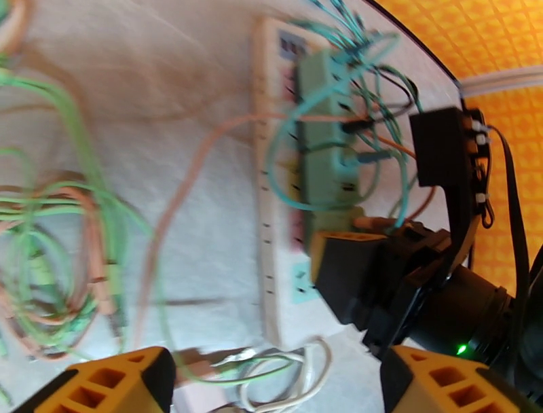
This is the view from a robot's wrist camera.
Which sits further from the lens, the spot at pixel <410, 179> or the spot at pixel <478, 270>? the spot at pixel <478, 270>
Distance from the spot at pixel <478, 270> to the spot at pixel <178, 48>? 75.1 cm
Which is closer to the camera if you compare the spot at pixel <94, 227> and the spot at pixel <178, 48>? the spot at pixel <94, 227>
Give me the depth of the spot at pixel <130, 236>. 18.8 cm
What's the camera depth reading for the spot at pixel <176, 68>? 20.2 cm
How far back from the lens is the spot at pixel <345, 131>? 19.7 cm
